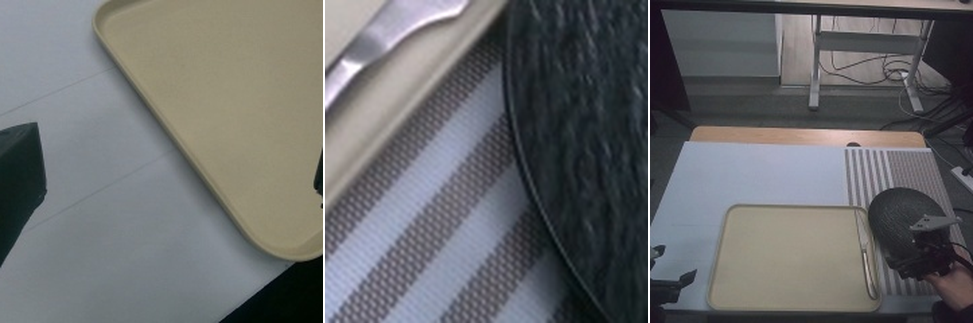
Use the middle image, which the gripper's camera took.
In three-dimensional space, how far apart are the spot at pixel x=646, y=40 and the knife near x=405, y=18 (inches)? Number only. 2.9
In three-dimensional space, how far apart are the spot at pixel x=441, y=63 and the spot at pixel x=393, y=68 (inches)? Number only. 0.6
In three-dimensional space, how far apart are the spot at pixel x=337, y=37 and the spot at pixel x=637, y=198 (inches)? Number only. 4.1
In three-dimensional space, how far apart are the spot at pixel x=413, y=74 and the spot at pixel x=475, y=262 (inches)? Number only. 2.4
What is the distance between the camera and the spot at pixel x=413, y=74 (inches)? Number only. 7.4
